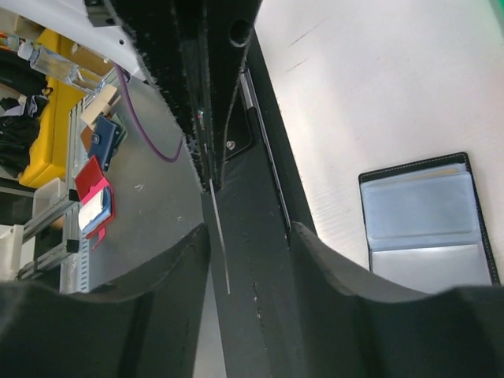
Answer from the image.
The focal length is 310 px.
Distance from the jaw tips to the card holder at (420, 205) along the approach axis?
roughly 9.5 cm
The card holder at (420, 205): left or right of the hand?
right
